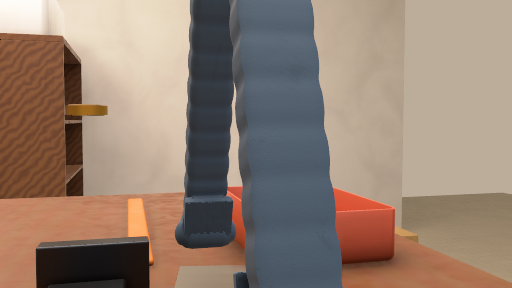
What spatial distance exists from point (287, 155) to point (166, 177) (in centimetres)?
328.4

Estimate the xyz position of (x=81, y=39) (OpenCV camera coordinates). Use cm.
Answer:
(-117.5, -70.3, 320.2)

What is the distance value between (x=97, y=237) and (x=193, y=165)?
33.8 centimetres

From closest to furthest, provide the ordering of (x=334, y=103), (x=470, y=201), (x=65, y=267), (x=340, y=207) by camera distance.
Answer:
(x=65, y=267)
(x=340, y=207)
(x=334, y=103)
(x=470, y=201)

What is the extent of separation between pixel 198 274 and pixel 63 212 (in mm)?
505

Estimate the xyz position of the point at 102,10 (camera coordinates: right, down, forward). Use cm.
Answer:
(-104.1, -90.6, 322.7)

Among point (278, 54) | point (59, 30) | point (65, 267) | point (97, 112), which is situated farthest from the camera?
point (59, 30)

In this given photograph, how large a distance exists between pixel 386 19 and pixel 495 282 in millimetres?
3594

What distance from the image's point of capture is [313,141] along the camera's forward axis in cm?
18.7

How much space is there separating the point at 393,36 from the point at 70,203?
133.43 inches

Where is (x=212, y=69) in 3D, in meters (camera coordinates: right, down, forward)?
(-0.031, -0.054, 0.344)

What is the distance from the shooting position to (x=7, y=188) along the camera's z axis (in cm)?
217.9

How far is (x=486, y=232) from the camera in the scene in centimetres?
399.4

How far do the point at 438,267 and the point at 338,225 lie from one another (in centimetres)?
11.7

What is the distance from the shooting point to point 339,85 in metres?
3.705

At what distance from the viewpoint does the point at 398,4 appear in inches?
149.76

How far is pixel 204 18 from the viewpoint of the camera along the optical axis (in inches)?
13.04

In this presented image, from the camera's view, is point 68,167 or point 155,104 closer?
point 68,167

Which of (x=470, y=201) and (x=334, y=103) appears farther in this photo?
(x=470, y=201)

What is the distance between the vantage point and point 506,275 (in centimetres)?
288.6

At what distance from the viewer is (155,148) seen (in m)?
3.364

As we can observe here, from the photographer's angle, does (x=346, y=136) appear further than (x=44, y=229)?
Yes

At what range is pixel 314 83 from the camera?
0.194 m
